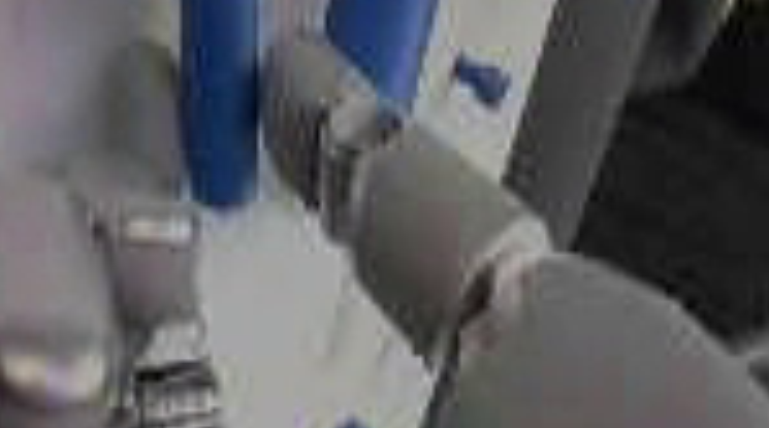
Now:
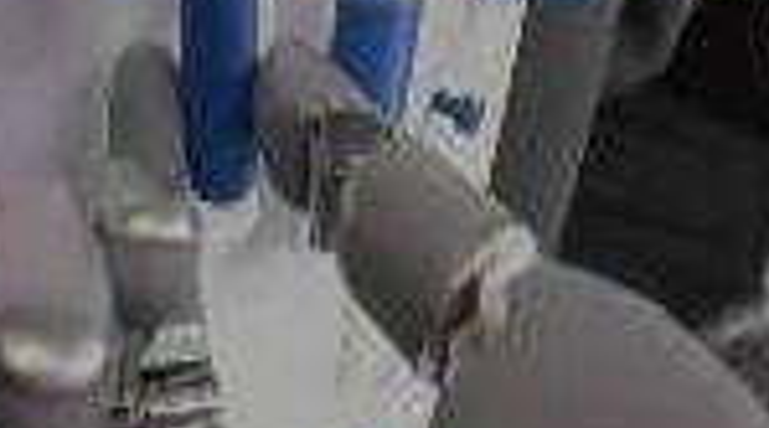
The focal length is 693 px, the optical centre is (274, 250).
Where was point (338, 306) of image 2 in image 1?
[336, 281]
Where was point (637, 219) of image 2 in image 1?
[658, 226]
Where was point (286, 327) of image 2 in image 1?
[275, 298]
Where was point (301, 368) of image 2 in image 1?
[293, 339]
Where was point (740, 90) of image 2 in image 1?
out of view
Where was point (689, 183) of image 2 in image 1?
[711, 192]
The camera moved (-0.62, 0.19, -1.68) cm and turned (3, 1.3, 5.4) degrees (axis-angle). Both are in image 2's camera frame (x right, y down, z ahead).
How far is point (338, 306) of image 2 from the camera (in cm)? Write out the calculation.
Match in image 1: (336, 281)
Lens distortion: too large to triangulate
Depth by eye: about 27.0 cm
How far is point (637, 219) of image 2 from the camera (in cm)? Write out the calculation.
Match in image 1: (658, 226)
Lens distortion: too large to triangulate
Depth by eye: about 199.1 cm
